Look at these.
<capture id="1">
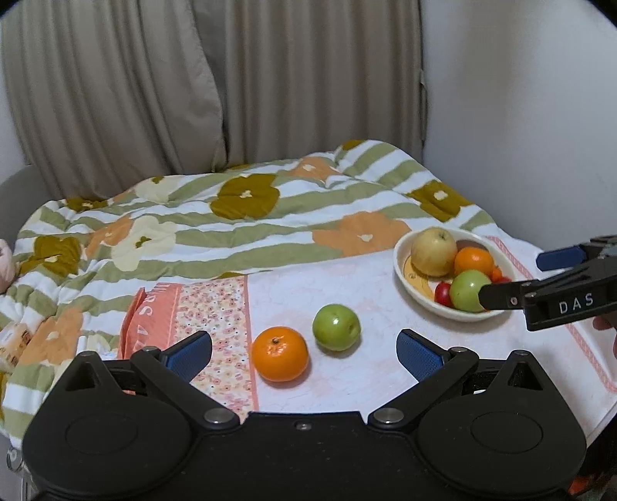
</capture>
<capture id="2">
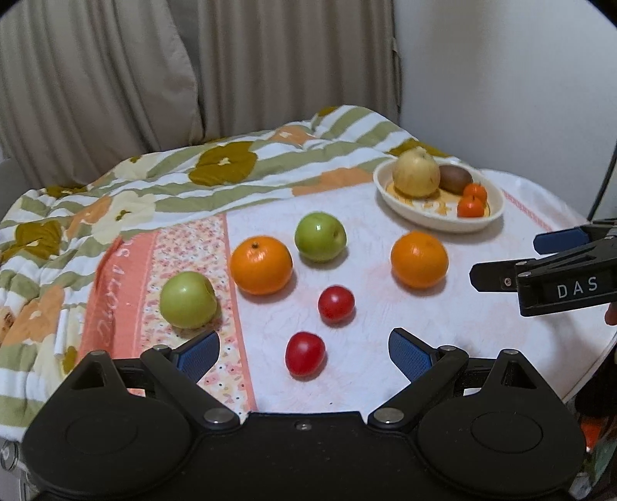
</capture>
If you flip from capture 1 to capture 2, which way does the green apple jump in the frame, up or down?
up
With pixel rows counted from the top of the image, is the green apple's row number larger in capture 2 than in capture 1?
no
